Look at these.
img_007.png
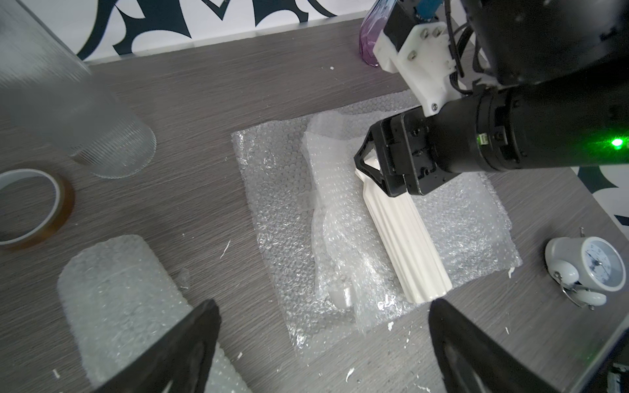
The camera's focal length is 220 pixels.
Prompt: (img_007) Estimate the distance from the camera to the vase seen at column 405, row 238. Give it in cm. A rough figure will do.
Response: 28 cm

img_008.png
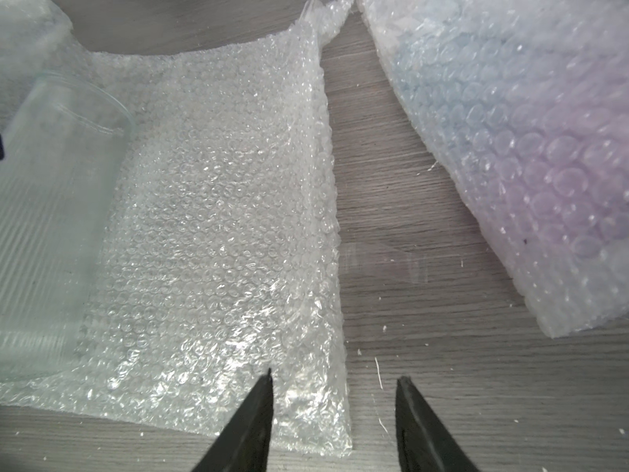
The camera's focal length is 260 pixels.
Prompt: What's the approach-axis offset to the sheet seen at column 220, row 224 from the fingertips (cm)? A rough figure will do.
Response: 13 cm

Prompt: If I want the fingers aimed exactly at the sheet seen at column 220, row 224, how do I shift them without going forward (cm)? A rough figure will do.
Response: left 9 cm, up 0 cm

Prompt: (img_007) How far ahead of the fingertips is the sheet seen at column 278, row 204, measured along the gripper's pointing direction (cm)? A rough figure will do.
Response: 21 cm

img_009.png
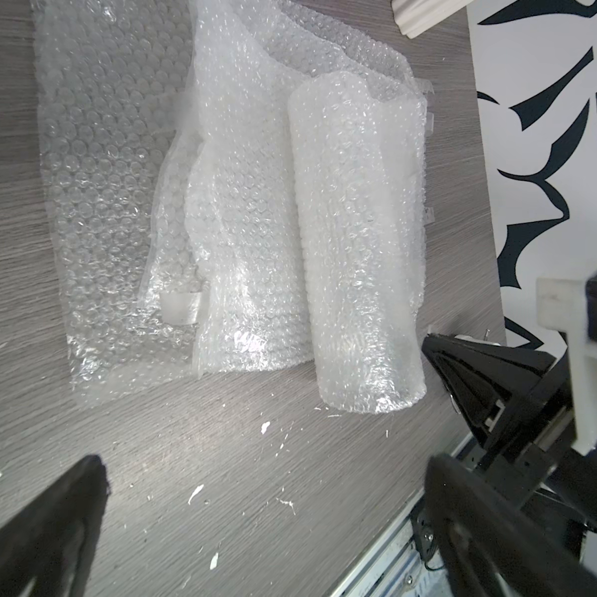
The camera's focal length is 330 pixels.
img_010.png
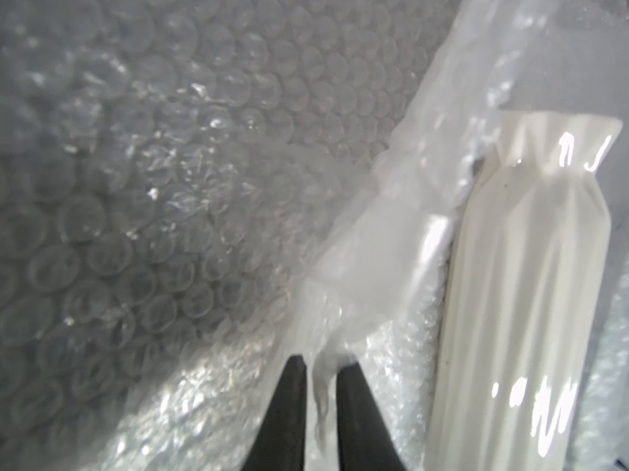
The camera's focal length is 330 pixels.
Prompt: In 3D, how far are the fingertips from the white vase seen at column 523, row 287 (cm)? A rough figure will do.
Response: 9 cm

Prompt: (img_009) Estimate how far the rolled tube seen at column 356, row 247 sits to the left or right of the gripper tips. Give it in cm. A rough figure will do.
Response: right 8 cm

